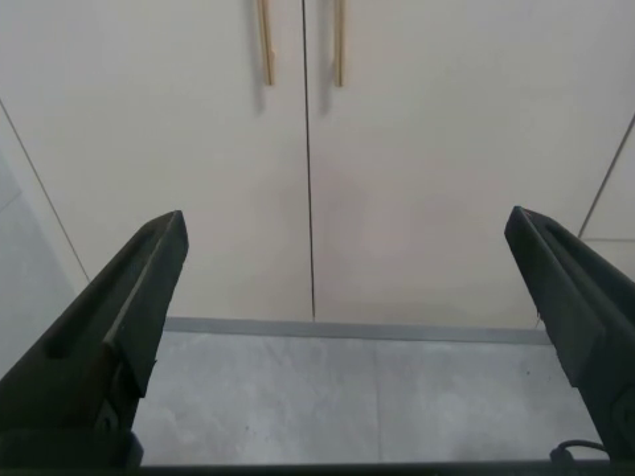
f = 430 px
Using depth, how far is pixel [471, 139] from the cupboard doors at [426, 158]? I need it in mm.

61 mm

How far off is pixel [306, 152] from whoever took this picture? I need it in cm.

58.6 cm

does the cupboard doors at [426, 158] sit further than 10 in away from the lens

yes

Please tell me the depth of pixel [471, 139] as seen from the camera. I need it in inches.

22.1 in

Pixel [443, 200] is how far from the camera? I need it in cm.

62.5 cm

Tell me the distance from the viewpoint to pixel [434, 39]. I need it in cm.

48.7 cm

